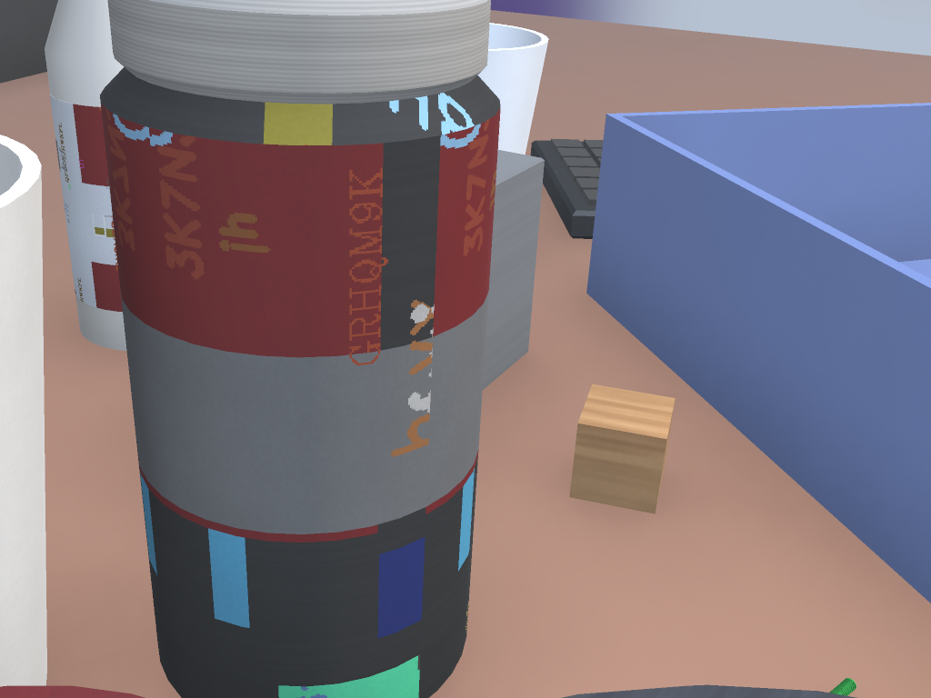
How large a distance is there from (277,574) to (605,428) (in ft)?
0.40

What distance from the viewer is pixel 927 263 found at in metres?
0.47

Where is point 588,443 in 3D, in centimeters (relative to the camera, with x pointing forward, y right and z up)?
(28.5, 3.4, -2.6)

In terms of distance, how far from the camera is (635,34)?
1.05m

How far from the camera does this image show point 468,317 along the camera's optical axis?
0.599 feet

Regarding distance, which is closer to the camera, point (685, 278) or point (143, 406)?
point (143, 406)

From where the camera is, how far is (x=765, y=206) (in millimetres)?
307

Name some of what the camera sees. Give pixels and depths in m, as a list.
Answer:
- block (621, 448): 0.283 m

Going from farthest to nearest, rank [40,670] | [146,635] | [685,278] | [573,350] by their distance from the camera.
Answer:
1. [573,350]
2. [685,278]
3. [146,635]
4. [40,670]

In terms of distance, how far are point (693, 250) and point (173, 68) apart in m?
0.23

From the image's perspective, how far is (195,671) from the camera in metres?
0.20

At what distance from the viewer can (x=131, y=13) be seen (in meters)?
0.15

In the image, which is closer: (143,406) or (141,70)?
(141,70)

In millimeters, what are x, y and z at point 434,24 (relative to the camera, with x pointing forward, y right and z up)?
(155, -5, 49)

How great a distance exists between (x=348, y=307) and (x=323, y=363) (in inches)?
0.41

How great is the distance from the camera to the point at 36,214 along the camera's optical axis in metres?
0.17

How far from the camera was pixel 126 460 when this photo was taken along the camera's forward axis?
0.30m

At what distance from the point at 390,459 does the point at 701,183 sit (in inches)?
7.76
